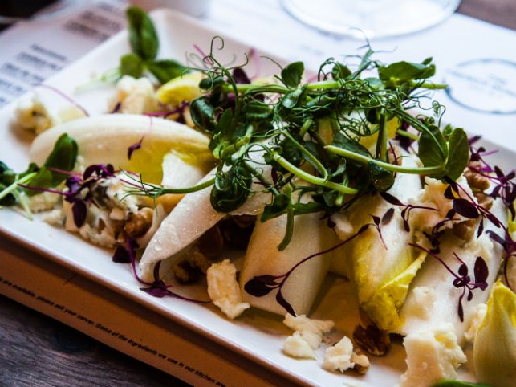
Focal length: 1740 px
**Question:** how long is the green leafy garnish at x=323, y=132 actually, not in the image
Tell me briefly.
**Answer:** A ruler laid along the green leafy garnish at x=323, y=132 would read about 3.2 inches.

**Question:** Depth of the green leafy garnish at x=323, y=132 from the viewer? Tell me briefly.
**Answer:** The green leafy garnish at x=323, y=132 has a depth from the camera of 21.6 inches.

